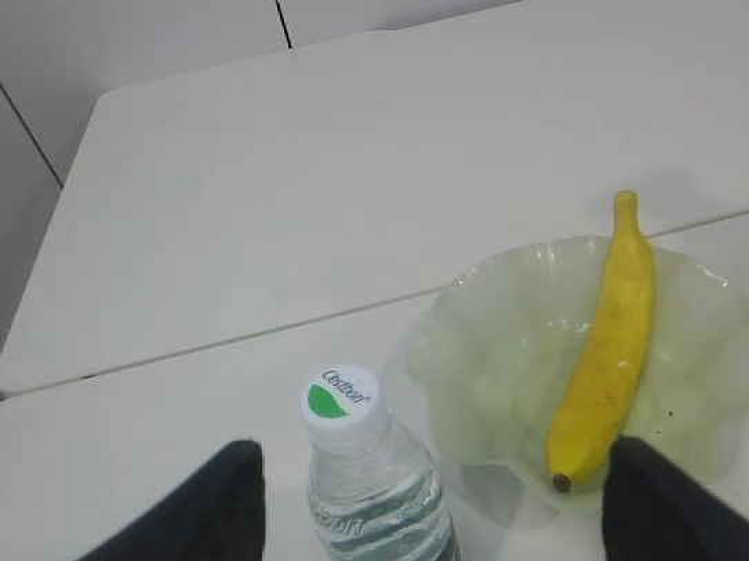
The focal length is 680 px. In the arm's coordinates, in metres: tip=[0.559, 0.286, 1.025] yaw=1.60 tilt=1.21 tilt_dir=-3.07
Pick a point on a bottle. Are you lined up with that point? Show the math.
Bottle: pixel (385, 531)
Going straight down, the gripper lands: below the picture
Error right in the picture ~ -0.035 m
Error up in the picture ~ 0.077 m
Picture right, in the arm's axes = (cos(yaw), sin(yaw)) = (cos(1.60), sin(1.60)) = (-0.029, 1.000)
Picture up, in the arm's axes = (-sin(yaw), cos(yaw)) = (-1.000, -0.029)
Move = error right * picture right + error up * picture up = -0.035 * (-0.029, 1.000) + 0.077 * (-1.000, -0.029) = (-0.076, -0.037) m
New position = tip + move = (0.559, 0.286) + (-0.076, -0.037) = (0.483, 0.249) m
Distance to move = sqrt((-0.076)**2 + (-0.037)**2) = 0.085 m
Lined up (within 0.02 m)? 0.085 >= 0.02, so no
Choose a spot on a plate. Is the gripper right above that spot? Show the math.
Plate: pixel (730, 352)
Going straight down, the gripper lands: below the picture
Error right in the picture ~ 0.161 m
Error up in the picture ~ 0.225 m
Picture right, in the arm's axes = (cos(yaw), sin(yaw)) = (cos(1.60), sin(1.60)) = (-0.029, 1.000)
Picture up, in the arm's axes = (-sin(yaw), cos(yaw)) = (-1.000, -0.029)
Move = error right * picture right + error up * picture up = 0.161 * (-0.029, 1.000) + 0.225 * (-1.000, -0.029) = (-0.230, 0.154) m
New position = tip + move = (0.559, 0.286) + (-0.230, 0.154) = (0.329, 0.440) m
Distance to move = sqrt((-0.230)**2 + 0.154**2) = 0.277 m
Lined up (within 0.02 m)? 0.277 >= 0.02, so no
